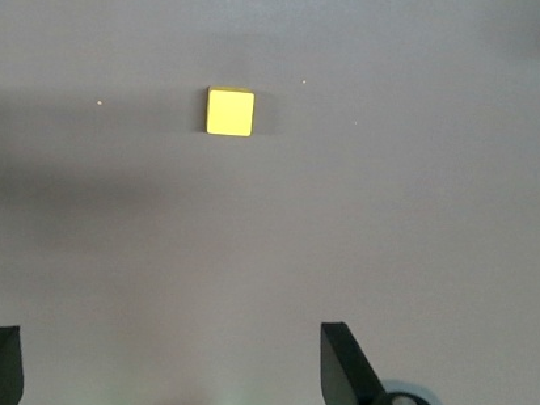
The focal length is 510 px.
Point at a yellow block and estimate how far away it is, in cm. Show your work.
Pixel: (230, 106)
Opposite edges: (228, 134), (232, 88)
Size in the image = √((232 − 228)² + (134 − 88)²) = 46 px
Actual size ≈ 5.2 cm
Depth = focal length × actual size / size in the image = 510 × 5.2 / 46 = 57.7 cm
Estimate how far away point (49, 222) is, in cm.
64.8
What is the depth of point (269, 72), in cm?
60.8
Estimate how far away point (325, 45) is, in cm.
60.0
